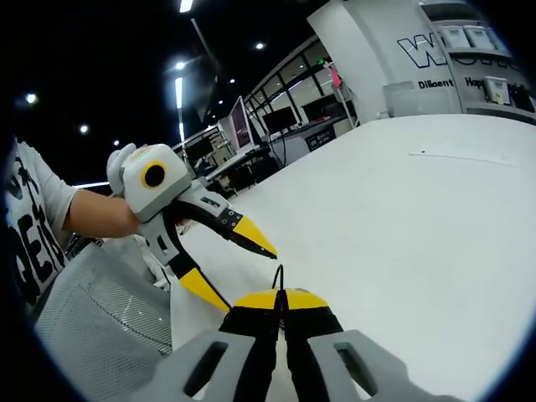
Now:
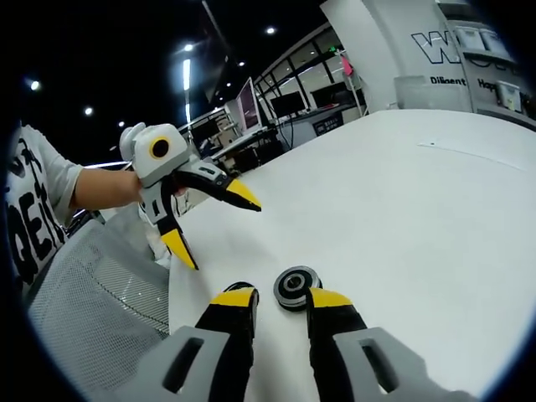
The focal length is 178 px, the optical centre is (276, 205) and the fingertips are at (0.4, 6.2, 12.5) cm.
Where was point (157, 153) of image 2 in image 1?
[151, 182]
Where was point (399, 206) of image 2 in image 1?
[390, 219]
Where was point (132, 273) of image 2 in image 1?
[132, 294]
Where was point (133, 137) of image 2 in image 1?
[121, 163]
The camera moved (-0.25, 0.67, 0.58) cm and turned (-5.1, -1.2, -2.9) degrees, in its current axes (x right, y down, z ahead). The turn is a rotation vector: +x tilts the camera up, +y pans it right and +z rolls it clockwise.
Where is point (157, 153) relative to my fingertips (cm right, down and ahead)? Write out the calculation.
In image 1: (151, 182)
Lens distortion: too large to triangulate
Depth by eye ≈ 17.4 cm
Right of the camera ≈ -14.3 cm
Down from the camera ≈ -6.3 cm
From the fingertips = (right, down, depth) − fingertips = (-14.3, -6.3, 17.4) − (0.4, 6.2, 12.5) = (-14.7, -12.5, 4.9) cm
Between the fingers? no
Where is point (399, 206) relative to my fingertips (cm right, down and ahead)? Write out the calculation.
In image 1: (390, 219)
Lens distortion: too large to triangulate
Depth by eye ≈ 18.7 cm
Right of the camera ≈ 15.6 cm
Down from the camera ≈ 0.1 cm
From the fingertips = (right, down, depth) − fingertips = (15.6, 0.1, 18.7) − (0.4, 6.2, 12.5) = (15.2, -6.1, 6.2) cm
Between the fingers? no
